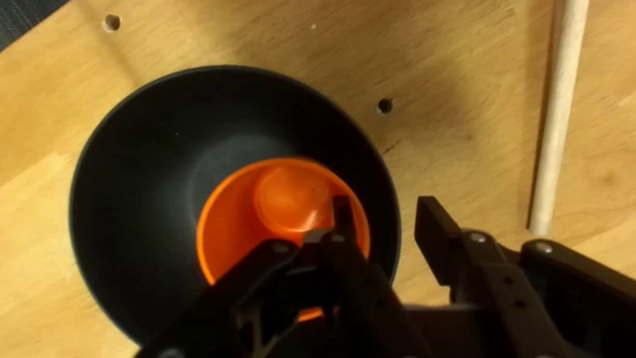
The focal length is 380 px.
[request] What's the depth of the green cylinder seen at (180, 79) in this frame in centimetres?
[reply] I don't see a green cylinder.
[request] How far does the camera sit from the bowl seen at (139, 149) in centimetres?
[reply] 22.5 cm.
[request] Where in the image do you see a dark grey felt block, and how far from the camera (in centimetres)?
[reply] I can't tell, because I don't see any dark grey felt block.
